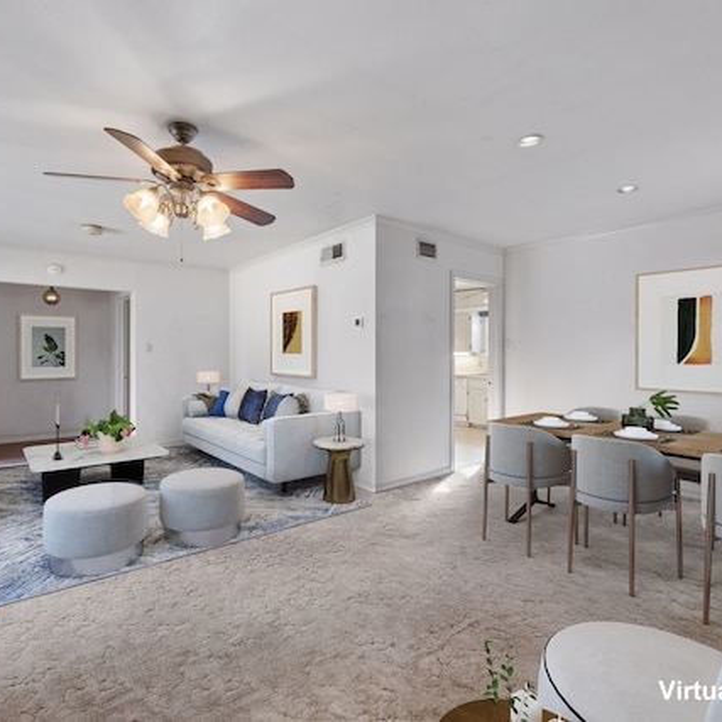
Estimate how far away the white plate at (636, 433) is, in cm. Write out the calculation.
Opposite edges: (615, 431), (659, 436)
True span ≈ 29.2 cm
Span in the image = sqrt((659 - 615)^2 + (436 - 431)^2) = 44 px
Focal length ≈ 470 px
Distance = focal length * true span / span in the image = 470 * 29.2 / 44 = 311.9 cm
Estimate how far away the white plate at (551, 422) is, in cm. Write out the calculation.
Opposite edges: (533, 421), (569, 423)
True span ≈ 27.9 cm
Span in the image = sqrt((569 - 533)^2 + (423 - 421)^2) = 36 px
Distance = focal length * true span / span in the image = 470 * 27.9 / 36 = 364.2 cm
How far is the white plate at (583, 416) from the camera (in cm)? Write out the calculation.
Opposite edges: (564, 415), (598, 418)
True span ≈ 28.7 cm
Span in the image = sqrt((598 - 564)^2 + (418 - 415)^2) = 34 px
Distance = focal length * true span / span in the image = 470 * 28.7 / 34 = 396.7 cm
